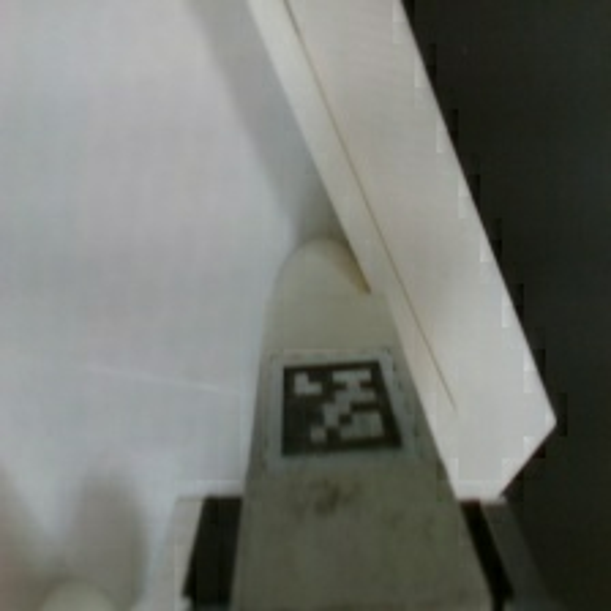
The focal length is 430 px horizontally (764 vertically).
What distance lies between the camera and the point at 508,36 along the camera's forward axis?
12.8 centimetres

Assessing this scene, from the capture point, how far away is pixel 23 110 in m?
0.129

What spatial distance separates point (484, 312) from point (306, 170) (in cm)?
5.6

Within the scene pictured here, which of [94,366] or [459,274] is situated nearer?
[459,274]

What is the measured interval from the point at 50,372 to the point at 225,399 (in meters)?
0.058

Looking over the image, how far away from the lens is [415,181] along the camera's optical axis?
0.108 m

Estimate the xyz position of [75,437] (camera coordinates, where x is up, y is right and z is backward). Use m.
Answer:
(-0.027, -0.081, -0.149)

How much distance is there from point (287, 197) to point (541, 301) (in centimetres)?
8.6

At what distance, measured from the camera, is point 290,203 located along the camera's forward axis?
13.5cm

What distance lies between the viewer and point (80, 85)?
0.128 metres

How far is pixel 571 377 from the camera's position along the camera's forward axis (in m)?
0.148

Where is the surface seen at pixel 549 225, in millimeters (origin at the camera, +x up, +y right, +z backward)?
(14, 77, -138)

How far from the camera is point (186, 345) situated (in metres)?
0.143

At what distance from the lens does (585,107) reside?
5.22 inches

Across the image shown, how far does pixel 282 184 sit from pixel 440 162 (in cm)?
4.9

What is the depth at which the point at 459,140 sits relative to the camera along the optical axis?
0.436ft

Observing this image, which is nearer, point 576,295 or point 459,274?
point 459,274

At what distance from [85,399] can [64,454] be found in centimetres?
1.5

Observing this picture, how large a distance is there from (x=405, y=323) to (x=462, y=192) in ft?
0.078

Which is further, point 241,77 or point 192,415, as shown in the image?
point 192,415

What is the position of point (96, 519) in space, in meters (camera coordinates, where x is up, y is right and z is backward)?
(-0.044, -0.076, -0.155)
